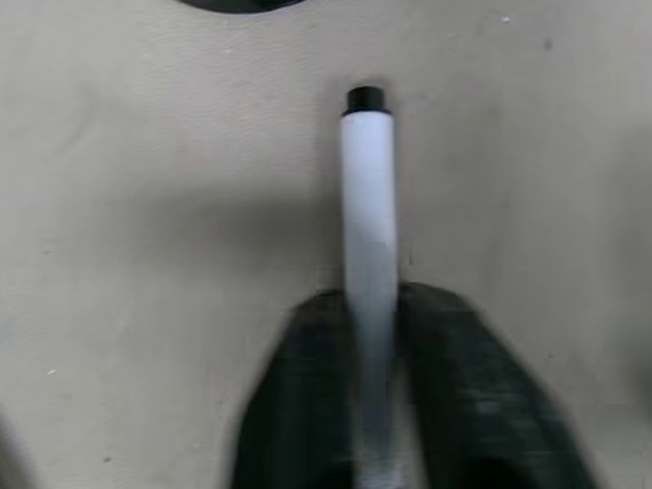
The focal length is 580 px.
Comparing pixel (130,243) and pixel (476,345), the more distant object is pixel (130,243).
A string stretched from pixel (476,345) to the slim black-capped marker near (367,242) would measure 0.028 m.
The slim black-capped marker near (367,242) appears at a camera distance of 0.098 m.
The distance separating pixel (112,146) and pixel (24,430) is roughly 0.060 m.
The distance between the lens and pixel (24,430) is 0.113 m.
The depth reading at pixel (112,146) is 0.116 m.
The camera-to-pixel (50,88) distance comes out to 0.118 m.
